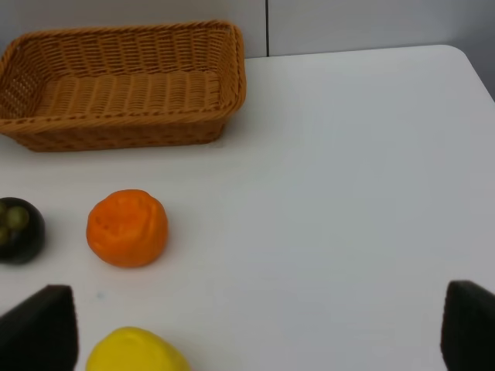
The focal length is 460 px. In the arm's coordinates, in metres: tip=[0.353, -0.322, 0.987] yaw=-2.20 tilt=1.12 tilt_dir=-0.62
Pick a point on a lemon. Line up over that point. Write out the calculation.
Lemon: pixel (131, 348)
Where the gripper would land: below the image
Gap right in the image ≈ -0.094 m
Gap up in the image ≈ 0.086 m
Image right, in the arm's axes = (cos(yaw), sin(yaw)) = (cos(-2.20), sin(-2.20)) = (-0.589, -0.808)
Image up, in the arm's axes = (-sin(yaw), cos(yaw)) = (0.808, -0.589)
Move = gap right × image right + gap up × image up = -0.094 × (-0.589, -0.808) + 0.086 × (0.808, -0.589) = (0.125, 0.025) m
Goal = tip + move = (0.353, -0.322) + (0.125, 0.025) = (0.478, -0.297) m
Length of the move = √(0.125² + 0.025²) = 0.127 m
Lined up before the move (within 0.02 m)? 0.127 ≥ 0.02, so no
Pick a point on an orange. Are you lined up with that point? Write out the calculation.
Orange: pixel (128, 224)
Where the gripper would land: below the image
Gap right in the image ≈ -0.117 m
Gap up in the image ≈ 0.203 m
Image right, in the arm's axes = (cos(yaw), sin(yaw)) = (cos(-2.20), sin(-2.20)) = (-0.589, -0.808)
Image up, in the arm's axes = (-sin(yaw), cos(yaw)) = (0.808, -0.589)
Move = gap right × image right + gap up × image up = -0.117 × (-0.589, -0.808) + 0.203 × (0.808, -0.589) = (0.233, -0.025) m
Goal = tip + move = (0.353, -0.322) + (0.233, -0.025) = (0.586, -0.347) m
Length of the move = √(0.233² + (-0.025)²) = 0.234 m
Lined up (within 0.02 m)? 0.234 ≥ 0.02, so no
